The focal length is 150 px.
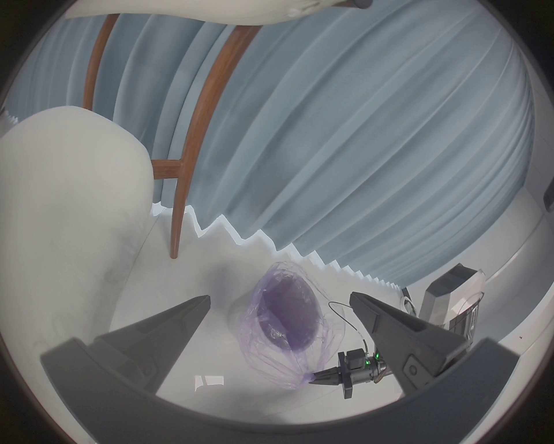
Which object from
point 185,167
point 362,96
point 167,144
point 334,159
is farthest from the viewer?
point 334,159

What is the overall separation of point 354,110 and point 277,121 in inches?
8.67

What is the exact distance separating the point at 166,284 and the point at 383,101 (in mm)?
932

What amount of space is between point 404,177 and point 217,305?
853 millimetres

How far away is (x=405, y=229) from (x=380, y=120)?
658 millimetres

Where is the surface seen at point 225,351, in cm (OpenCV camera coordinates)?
(-16.8, 42.3, 38.2)

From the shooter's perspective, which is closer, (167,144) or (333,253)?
(167,144)

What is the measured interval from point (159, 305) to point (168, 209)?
1.252ft

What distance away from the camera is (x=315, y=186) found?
0.559 m

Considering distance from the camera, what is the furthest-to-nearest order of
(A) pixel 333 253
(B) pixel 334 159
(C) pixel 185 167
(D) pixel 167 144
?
(A) pixel 333 253, (B) pixel 334 159, (D) pixel 167 144, (C) pixel 185 167

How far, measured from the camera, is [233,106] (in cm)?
35.8

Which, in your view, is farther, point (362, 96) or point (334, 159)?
point (334, 159)

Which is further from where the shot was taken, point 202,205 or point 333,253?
point 333,253

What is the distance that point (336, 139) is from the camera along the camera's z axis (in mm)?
391

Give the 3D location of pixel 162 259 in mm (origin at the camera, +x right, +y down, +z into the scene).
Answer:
(-404, 133, 446)

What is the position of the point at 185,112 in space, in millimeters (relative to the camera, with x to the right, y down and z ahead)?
(-243, -291, 306)

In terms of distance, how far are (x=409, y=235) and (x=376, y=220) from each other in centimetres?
37.1

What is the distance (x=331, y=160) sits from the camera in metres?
0.495

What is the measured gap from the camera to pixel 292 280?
18.35 inches

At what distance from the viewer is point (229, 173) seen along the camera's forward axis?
1.384 feet

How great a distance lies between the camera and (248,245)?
714 millimetres

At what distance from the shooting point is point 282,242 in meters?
0.752

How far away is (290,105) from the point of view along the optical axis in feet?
1.213
